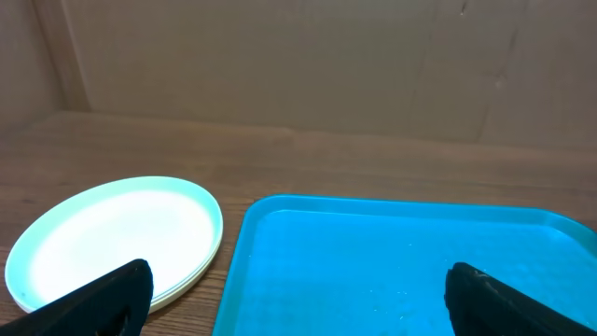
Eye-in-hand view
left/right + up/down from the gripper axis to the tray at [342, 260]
Right by 4.3 cm / down by 15.1 cm
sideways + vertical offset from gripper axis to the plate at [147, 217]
Left by 17.9 cm / down by 13.5 cm
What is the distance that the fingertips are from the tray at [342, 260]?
23.0 cm
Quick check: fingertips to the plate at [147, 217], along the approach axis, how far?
22.0 cm
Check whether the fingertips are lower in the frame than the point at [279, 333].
No
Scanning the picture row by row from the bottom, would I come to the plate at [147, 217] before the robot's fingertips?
No
